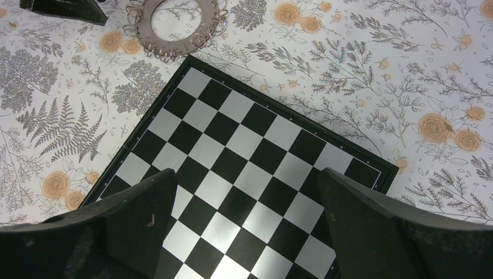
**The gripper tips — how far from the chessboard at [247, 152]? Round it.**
17 cm

